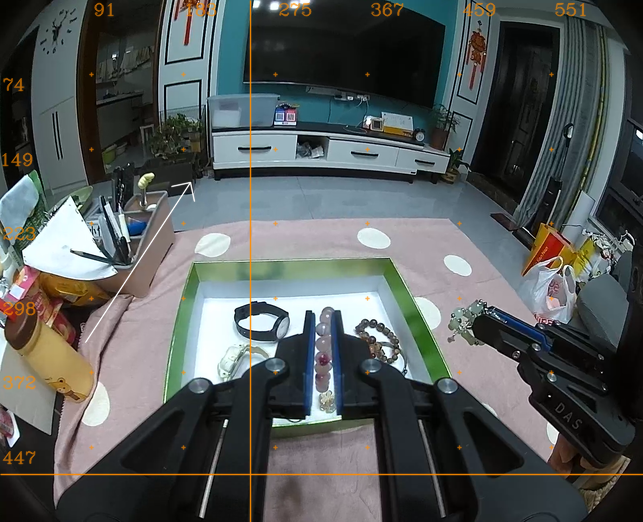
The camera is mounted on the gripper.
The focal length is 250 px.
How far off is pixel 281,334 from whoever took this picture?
11.7 in

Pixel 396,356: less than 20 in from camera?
yep

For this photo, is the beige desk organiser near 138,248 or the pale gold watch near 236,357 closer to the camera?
the pale gold watch

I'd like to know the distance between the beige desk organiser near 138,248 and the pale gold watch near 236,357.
8.9 in

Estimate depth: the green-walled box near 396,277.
12.9 in

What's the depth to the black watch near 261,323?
12.5 in

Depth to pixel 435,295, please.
15.7 in

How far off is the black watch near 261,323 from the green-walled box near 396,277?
7.6 in

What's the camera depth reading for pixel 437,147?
80.3 in

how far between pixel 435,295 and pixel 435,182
85.9 in

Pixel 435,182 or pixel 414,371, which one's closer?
pixel 414,371

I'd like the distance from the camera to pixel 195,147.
60.0 in

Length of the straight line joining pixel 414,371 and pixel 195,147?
74.2 in

